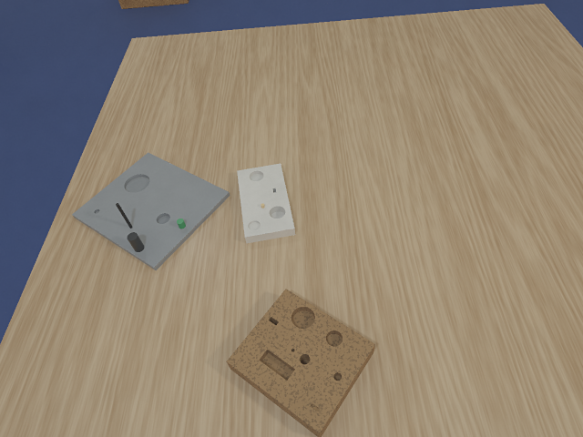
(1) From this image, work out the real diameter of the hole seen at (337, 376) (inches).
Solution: 0.4
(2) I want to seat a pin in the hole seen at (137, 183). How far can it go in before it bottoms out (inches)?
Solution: 0.3
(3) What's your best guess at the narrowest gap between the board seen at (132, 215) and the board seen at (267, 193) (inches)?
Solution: 0.8
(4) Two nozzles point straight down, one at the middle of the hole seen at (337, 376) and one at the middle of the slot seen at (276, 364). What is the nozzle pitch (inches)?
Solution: 3.1
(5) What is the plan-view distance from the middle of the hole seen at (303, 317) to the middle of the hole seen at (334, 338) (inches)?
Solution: 2.0
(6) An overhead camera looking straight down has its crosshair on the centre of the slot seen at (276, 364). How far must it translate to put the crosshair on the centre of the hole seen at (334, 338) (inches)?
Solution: 3.2
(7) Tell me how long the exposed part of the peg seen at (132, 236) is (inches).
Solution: 1.3
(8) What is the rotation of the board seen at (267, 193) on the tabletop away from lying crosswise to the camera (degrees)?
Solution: 81
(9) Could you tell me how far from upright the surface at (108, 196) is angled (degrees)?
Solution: 90
